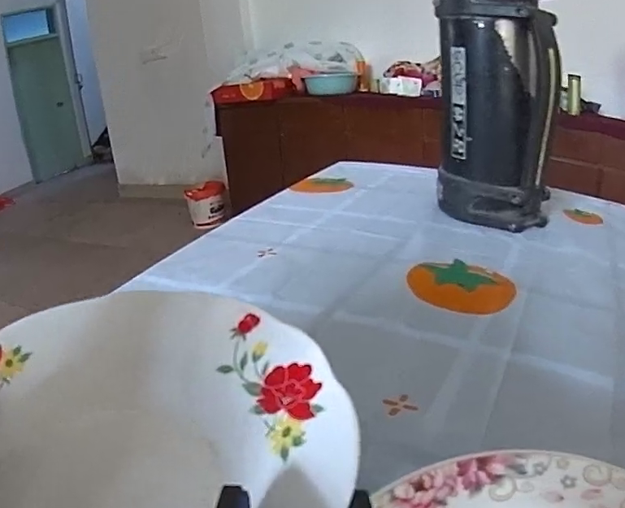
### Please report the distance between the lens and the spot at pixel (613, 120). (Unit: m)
1.916 meters.

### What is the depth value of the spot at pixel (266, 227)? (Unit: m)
About 0.540 meters.

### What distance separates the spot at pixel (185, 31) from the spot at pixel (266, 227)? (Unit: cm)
I get 310.1 centimeters.

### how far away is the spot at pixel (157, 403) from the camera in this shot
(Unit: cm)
It's about 17.3 centimeters away.

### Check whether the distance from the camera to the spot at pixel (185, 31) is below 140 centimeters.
no

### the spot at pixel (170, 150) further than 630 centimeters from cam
no

